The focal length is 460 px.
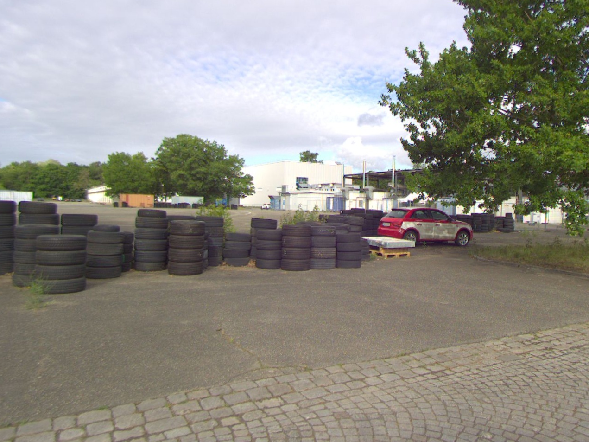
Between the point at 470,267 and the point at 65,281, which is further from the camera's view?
the point at 470,267

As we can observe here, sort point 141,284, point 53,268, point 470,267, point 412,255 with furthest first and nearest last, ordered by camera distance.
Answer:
point 412,255, point 470,267, point 141,284, point 53,268

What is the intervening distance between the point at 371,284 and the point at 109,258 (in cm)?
479

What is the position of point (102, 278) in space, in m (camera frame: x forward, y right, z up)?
(8.10, -3.25, -0.94)

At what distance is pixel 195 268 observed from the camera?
30.5 feet

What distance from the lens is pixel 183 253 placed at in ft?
29.9

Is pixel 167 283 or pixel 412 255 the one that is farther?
pixel 412 255

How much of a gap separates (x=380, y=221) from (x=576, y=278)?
27.6ft

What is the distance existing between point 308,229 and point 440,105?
5311 millimetres

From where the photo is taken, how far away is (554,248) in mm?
12773

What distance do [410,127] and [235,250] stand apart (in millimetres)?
6686

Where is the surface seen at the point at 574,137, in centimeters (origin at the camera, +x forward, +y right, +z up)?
(864, 559, 160)

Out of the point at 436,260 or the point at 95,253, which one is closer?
the point at 95,253

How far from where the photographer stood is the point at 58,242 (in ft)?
23.2

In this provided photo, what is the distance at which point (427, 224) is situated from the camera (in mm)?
16751

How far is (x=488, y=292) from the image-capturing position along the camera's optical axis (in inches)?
299

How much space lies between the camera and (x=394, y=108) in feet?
39.3

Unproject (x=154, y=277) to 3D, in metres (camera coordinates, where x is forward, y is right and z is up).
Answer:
(8.41, -2.48, -0.96)

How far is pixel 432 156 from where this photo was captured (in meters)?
14.5

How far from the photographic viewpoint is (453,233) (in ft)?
56.9

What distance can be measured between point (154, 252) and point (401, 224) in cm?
964

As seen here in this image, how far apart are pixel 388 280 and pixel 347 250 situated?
2.38 metres

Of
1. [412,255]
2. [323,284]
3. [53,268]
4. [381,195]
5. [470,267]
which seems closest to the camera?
[53,268]
